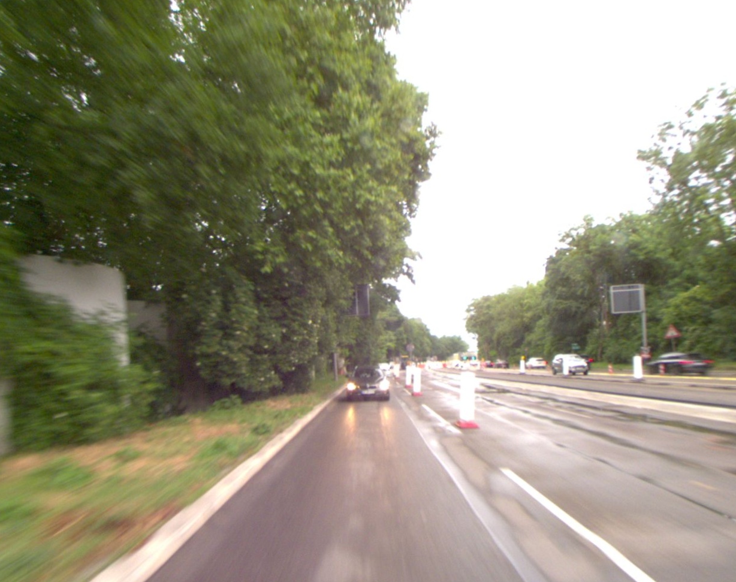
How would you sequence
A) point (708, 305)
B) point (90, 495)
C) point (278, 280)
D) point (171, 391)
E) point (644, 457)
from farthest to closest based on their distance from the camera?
point (708, 305), point (278, 280), point (171, 391), point (644, 457), point (90, 495)

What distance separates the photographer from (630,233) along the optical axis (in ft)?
171

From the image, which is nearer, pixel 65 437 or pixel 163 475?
pixel 163 475

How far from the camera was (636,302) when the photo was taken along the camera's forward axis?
47.8 metres

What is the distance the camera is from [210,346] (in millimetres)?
17951

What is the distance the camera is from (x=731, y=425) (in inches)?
477

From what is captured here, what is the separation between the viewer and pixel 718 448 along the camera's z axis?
9.20 m

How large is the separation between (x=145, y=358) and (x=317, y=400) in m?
6.58

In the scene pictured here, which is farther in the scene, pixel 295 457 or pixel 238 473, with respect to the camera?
pixel 295 457

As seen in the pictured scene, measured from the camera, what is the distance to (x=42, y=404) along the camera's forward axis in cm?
963

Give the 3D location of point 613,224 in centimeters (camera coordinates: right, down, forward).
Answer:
(2469, -641, 5662)

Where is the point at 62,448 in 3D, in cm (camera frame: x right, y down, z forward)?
(-556, 286, 956)

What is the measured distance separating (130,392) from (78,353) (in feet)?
6.29

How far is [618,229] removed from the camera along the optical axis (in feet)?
178

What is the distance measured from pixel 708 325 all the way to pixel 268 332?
36.2m

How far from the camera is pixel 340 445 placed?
10874 mm

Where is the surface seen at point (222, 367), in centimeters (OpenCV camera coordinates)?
(-499, 265, 1839)

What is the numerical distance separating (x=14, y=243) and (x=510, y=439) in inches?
408

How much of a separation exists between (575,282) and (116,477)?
68178 mm

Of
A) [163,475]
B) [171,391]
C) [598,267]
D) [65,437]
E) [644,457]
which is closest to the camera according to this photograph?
[163,475]

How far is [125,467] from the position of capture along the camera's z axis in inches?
311

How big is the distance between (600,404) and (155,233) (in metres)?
14.9

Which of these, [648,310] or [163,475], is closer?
[163,475]
